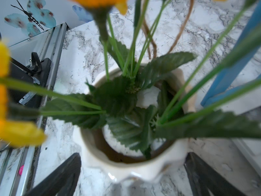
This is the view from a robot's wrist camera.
pixel (32,39) camera depth = 37.7 cm
pixel (174,182) distance from viewpoint = 11.0 cm
distance from camera to pixel (213,151) = 11.5 cm
viewer distance to pixel (57,42) = 33.1 cm
pixel (59,177) camera depth = 7.2 cm
